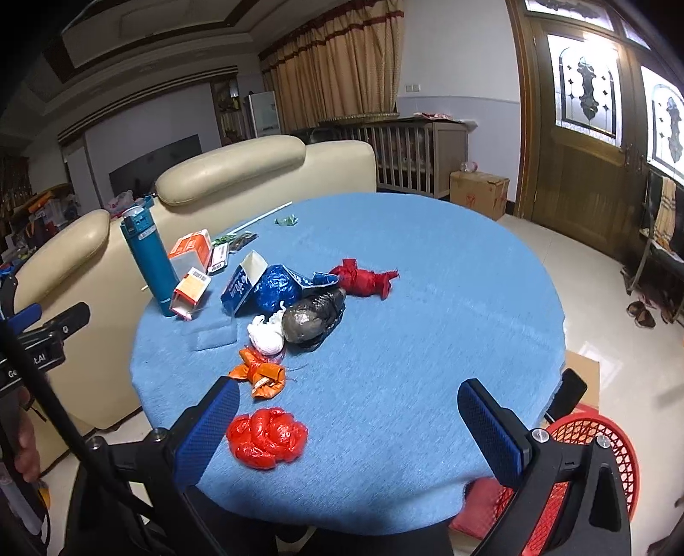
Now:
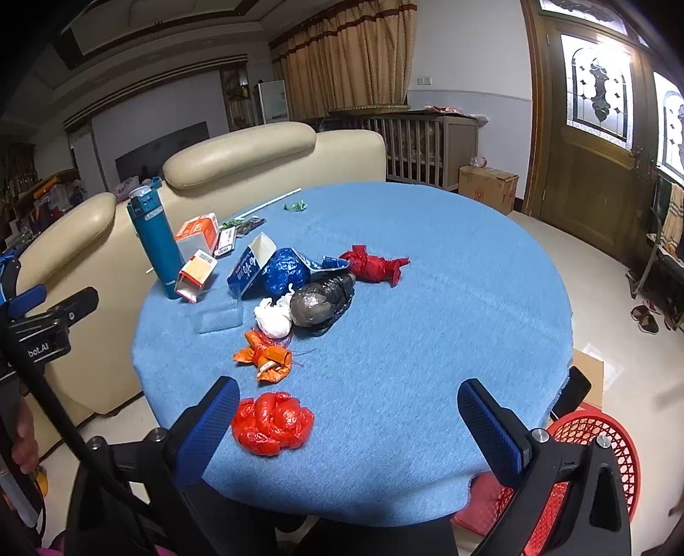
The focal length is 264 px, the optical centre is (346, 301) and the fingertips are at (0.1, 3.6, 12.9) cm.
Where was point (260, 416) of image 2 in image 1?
[255, 431]
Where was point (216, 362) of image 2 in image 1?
[211, 378]
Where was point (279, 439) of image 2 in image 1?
[275, 453]
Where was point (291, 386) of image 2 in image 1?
[285, 402]
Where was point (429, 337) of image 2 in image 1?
[419, 349]
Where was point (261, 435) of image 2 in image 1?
[257, 449]
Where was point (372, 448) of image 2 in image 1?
[364, 459]
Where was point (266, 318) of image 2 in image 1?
[260, 336]
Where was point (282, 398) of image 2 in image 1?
[276, 413]
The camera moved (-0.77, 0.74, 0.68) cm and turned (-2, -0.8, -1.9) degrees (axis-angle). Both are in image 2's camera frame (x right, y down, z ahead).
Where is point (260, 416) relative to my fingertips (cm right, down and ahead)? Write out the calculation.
In image 1: (255, 431)
Lens distortion: too large to triangulate
Depth ≈ 19.8 cm
Right of the camera ≈ -7.3 cm
Down from the camera ≈ 9.7 cm
From the fingertips = (right, down, depth) − fingertips = (-7.3, 9.7, 19.8) − (0.1, 3.6, 12.9) = (-7.4, 6.1, 6.9) cm
Between the fingers? no
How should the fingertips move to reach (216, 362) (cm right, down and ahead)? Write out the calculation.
In image 1: (211, 378)
Lens distortion: too large to triangulate
Depth ≈ 30.7 cm
Right of the camera ≈ -17.0 cm
Down from the camera ≈ 7.9 cm
From the fingertips = (right, down, depth) − fingertips = (-17.0, 7.9, 30.7) − (0.1, 3.6, 12.9) = (-17.1, 4.3, 17.8) cm
Between the fingers? no
